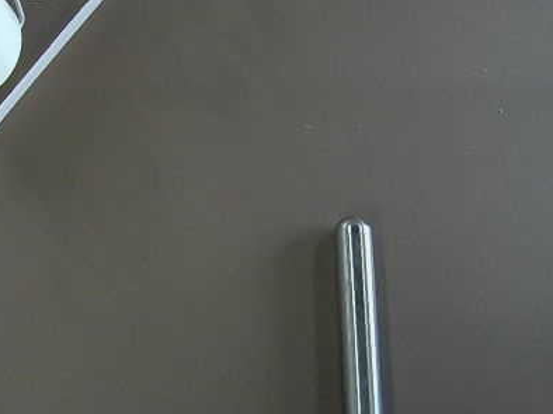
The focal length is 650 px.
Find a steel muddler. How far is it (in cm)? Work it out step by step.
Pixel: (358, 371)
Edges: (343, 373), (381, 372)
Apparent size = √((381 − 343)² + (373 − 372)²) = 38 px
Actual size ≈ 2.3 cm
Depth = focal length × actual size / apparent size = 650 × 2.3 / 38 = 39.3 cm
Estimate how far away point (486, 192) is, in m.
0.451
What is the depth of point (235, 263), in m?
0.428
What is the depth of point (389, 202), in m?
0.444
